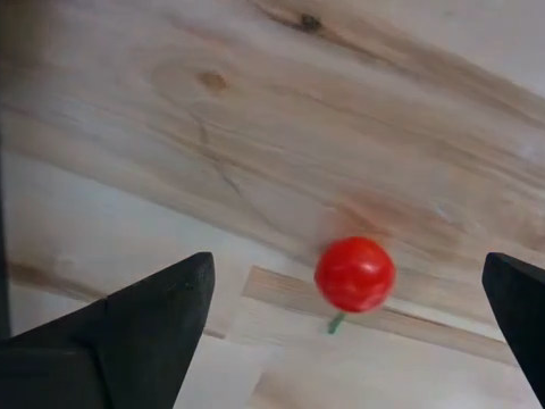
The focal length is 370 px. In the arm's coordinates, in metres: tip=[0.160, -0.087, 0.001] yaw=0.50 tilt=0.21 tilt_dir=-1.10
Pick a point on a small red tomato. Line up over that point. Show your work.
Small red tomato: at (355, 267)
Going straight down, the gripper lands at: (358, 272)
Offset right in the image ≈ 0.000 m
Offset up in the image ≈ 0.001 m
Image right, in the arm's axes = (cos(yaw), sin(yaw)) = (cos(0.50), sin(0.50)) = (0.878, 0.479)
Image up, in the arm's axes = (-sin(yaw), cos(yaw)) = (-0.479, 0.878)
Move = offset right · image right + offset up · image up = 0.000 · (0.878, 0.479) + 0.001 · (-0.479, 0.878) = (0.000, 0.001) m
New position = tip + move = (0.160, -0.087) + (0.000, 0.001) = (0.160, -0.086) m
Length of the move = √(0.000² + 0.001²) = 0.001 m
Lined up before moving (within 0.02 m)? 0.001 < 0.02, so yes
